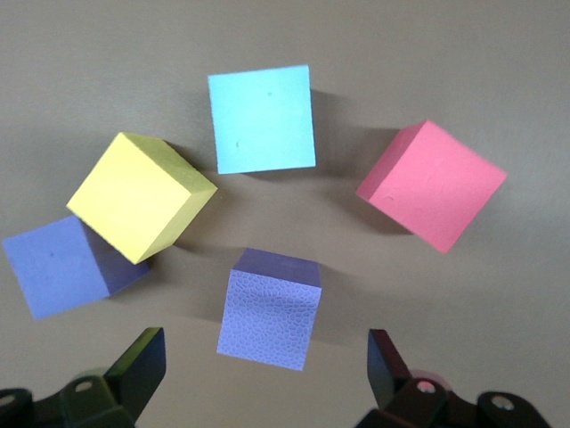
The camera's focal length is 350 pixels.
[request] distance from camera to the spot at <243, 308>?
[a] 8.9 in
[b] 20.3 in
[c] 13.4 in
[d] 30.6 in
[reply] a
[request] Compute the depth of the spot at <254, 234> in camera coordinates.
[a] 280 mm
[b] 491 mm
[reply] a
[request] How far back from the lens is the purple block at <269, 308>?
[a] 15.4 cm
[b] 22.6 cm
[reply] b
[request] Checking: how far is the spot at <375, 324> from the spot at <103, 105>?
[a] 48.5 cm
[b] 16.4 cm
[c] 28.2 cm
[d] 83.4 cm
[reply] c
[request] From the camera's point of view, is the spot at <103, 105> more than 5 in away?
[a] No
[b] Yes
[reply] b
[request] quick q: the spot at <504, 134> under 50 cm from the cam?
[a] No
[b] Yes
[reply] b
